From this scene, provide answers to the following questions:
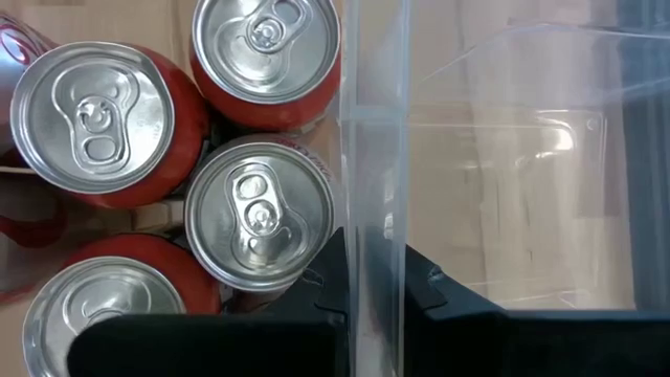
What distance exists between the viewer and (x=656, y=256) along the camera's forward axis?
0.875ft

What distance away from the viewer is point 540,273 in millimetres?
265

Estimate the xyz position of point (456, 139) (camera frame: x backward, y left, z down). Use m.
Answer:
(-0.259, -0.095, -0.037)

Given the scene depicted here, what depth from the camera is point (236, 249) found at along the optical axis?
12.3 centimetres

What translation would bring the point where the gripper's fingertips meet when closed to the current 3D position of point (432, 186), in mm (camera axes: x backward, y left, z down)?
(-148, -65, -20)

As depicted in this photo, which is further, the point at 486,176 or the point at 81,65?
the point at 486,176

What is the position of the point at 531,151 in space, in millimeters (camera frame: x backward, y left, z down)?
(-265, -156, -29)

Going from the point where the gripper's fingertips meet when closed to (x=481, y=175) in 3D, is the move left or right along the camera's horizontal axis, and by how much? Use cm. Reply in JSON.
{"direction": "right", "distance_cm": 10.4}

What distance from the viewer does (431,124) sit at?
10.15 inches

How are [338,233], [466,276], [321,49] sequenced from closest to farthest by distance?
[338,233], [321,49], [466,276]

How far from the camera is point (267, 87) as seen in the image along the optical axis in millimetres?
125

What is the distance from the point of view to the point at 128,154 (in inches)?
4.66

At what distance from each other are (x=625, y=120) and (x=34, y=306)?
387mm

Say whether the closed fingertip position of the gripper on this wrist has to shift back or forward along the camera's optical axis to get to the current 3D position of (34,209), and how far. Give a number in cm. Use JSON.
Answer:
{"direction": "forward", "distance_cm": 3.0}

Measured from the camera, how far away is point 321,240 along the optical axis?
12.5 centimetres

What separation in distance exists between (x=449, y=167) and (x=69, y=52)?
0.759ft

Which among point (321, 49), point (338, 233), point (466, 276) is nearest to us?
point (338, 233)

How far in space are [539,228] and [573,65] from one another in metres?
0.134

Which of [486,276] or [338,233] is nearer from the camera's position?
[338,233]

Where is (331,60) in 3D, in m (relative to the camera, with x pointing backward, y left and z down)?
(-0.128, 0.000, -0.048)

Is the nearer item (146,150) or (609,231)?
(146,150)

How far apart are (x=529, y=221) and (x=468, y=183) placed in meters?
0.058

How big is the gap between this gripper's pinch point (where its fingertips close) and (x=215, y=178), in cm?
5.9

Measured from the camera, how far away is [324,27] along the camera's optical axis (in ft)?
0.417

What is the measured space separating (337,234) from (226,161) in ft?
0.168

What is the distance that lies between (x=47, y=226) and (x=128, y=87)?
78 millimetres

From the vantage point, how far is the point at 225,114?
0.135 meters
